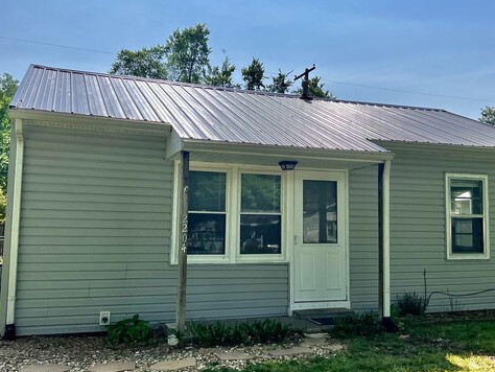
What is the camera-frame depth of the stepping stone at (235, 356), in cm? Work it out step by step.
Edges: (216, 356), (253, 355)
Physical size across the view ≈ 37.8 cm
Size in pixels = √((253 − 216)² + (356 − 355)²) = 37 px
Focal length ≈ 490 px
Distance from the camera = focal length × physical size / size in pixels = 490 × 37.8 / 37 = 500.6 cm
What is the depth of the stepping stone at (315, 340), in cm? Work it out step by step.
Edges: (302, 340), (326, 340)
Physical size across the view ≈ 27.7 cm
Size in pixels = 326 − 302 = 24 px
Distance from the camera = focal length × physical size / size in pixels = 490 × 27.7 / 24 = 565.5 cm
